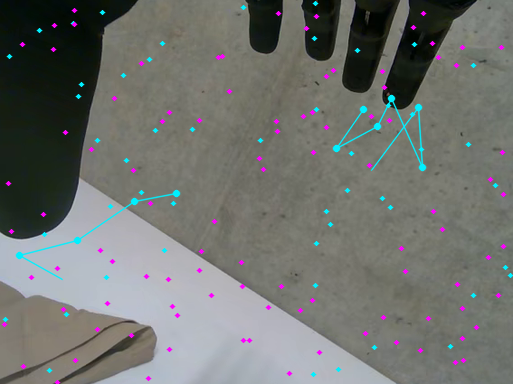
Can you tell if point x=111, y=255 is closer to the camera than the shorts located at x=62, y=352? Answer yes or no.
No.
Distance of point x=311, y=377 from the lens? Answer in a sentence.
I'd say 57.1 cm.
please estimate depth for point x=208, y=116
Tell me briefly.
Depth: 74.9 cm.
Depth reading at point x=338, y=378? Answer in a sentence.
Its depth is about 60.1 cm.
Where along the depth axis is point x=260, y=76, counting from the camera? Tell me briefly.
About 70.8 cm from the camera.
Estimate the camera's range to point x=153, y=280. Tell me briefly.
62.2 cm from the camera.
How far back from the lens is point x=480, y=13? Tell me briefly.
About 58.2 cm.
